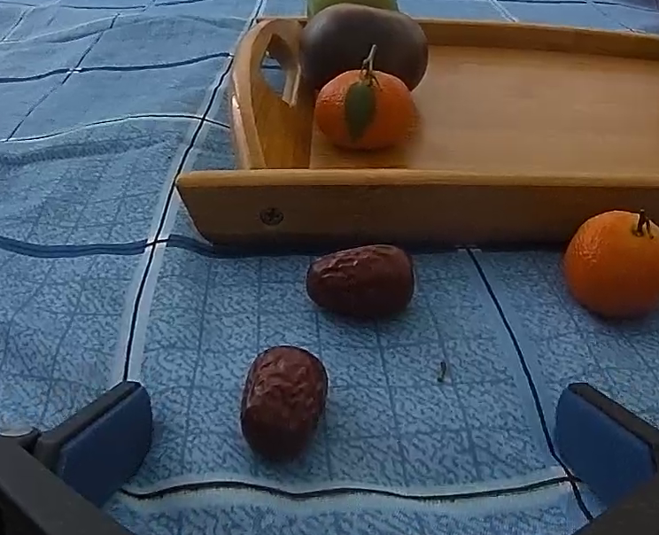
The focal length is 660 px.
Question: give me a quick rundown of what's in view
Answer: A wooden tray sits on a patterned cloth, holding a small orange citrus fruit with a leaf, a dark rounded fruit and something green behind it. In front of the tray are two wrinkled dried fruits that look like red dates, and another orange citrus fruit is off to the right. The gripper's two fingers show at the bottom corners.

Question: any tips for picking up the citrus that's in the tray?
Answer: Grip it gently around the sides, avoiding the stem and leaf on top and keeping clear of the dark fruit right behind it.

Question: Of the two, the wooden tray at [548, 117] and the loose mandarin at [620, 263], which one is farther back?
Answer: Of the wooden tray at [548, 117] and the loose mandarin at [620, 263], the camera is farther from the wooden tray.

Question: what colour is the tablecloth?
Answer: Blue with dark and white lines

